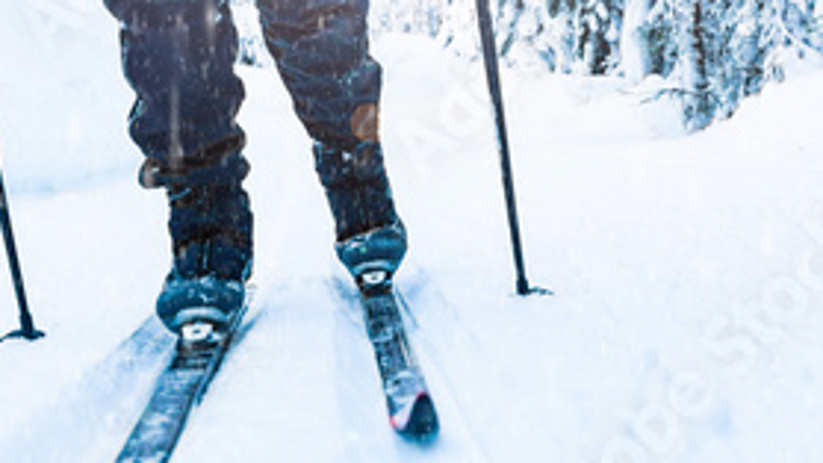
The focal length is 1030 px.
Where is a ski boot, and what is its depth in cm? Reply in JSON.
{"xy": [207, 255], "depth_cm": 142.2}
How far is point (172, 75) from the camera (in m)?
1.388
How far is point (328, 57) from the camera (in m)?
1.619
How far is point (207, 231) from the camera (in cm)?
144.6
